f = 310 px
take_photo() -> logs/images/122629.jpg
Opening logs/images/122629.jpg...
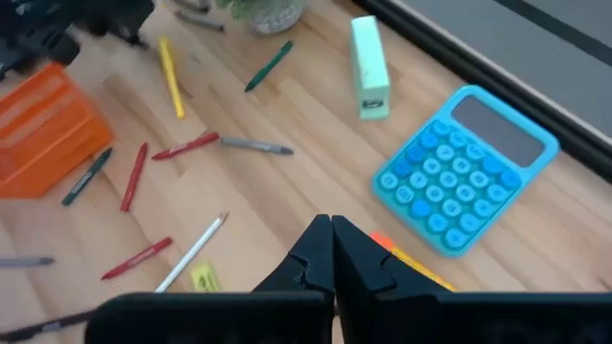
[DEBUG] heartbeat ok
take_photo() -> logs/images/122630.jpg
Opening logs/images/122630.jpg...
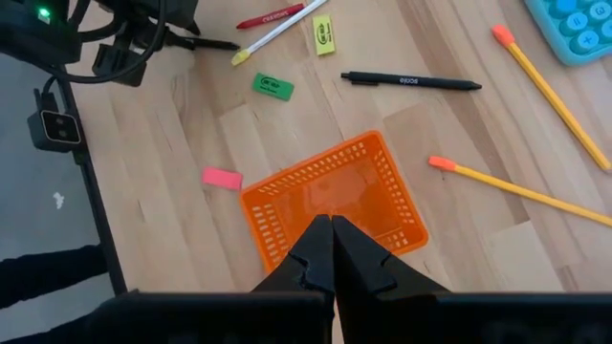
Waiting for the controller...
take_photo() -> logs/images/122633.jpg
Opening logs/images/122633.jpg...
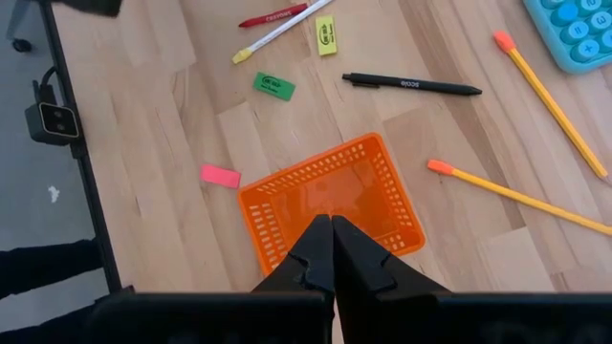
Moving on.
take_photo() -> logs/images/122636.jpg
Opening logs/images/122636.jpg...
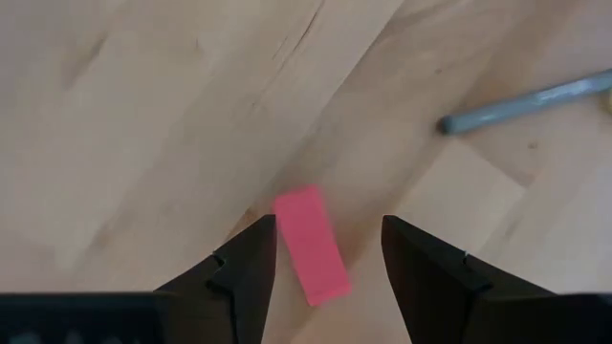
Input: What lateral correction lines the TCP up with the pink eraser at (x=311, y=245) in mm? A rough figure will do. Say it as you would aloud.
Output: Left: seven millimetres.
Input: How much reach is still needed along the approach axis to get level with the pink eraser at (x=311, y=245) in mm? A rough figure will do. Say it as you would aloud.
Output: Sixteen millimetres.
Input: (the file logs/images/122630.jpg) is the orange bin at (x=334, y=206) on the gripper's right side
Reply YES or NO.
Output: YES.
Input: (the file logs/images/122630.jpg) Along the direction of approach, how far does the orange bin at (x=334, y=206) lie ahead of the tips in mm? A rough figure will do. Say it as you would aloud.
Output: Two hundred sixteen millimetres.
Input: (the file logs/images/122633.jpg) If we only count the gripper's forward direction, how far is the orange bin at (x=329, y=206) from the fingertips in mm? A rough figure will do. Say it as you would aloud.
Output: Two hundred seventeen millimetres.
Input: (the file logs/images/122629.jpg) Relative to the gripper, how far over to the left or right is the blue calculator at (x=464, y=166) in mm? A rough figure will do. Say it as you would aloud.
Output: Right: one hundred forty-six millimetres.
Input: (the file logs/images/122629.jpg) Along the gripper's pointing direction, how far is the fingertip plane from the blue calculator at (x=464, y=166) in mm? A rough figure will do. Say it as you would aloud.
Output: One hundred eighty-seven millimetres.
